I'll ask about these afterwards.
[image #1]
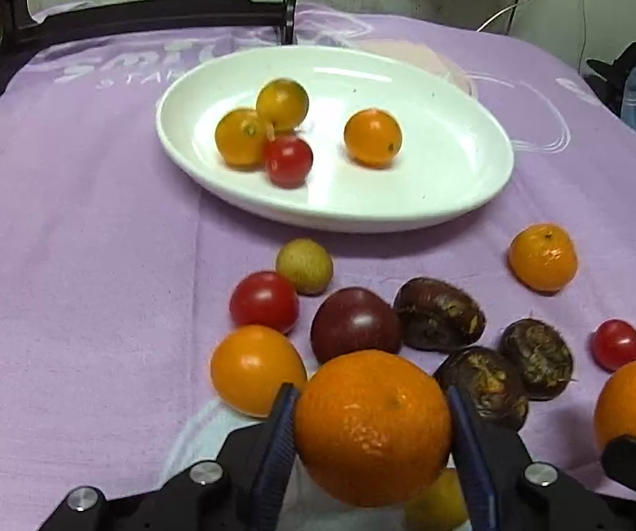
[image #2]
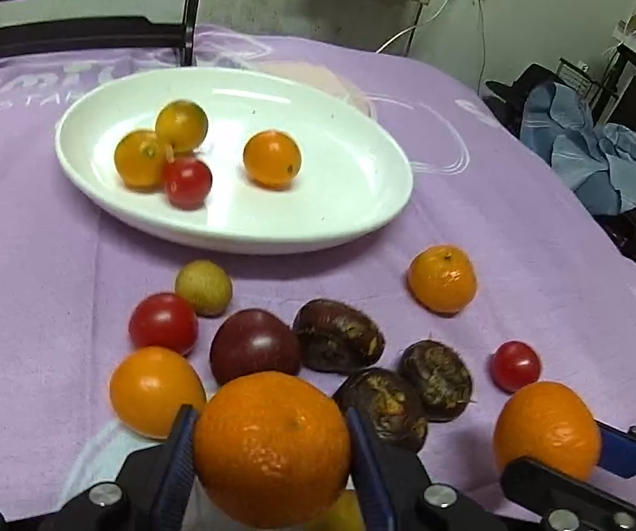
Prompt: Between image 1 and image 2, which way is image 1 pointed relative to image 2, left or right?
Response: left

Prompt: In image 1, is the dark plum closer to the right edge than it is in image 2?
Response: yes

